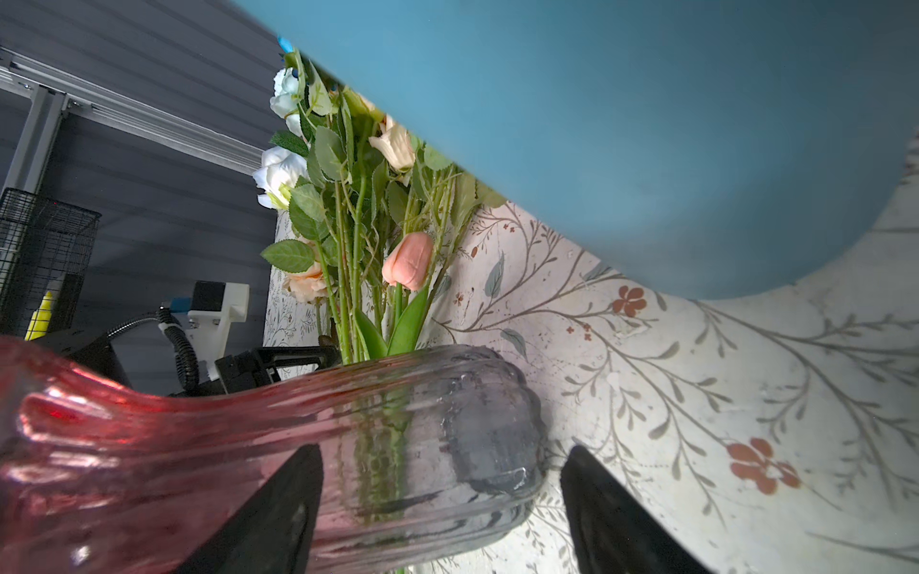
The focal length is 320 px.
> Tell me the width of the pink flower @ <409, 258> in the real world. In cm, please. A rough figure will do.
Best guess: 3 cm.
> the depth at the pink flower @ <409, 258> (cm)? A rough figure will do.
The camera is 25 cm from the pink flower @ <409, 258>.
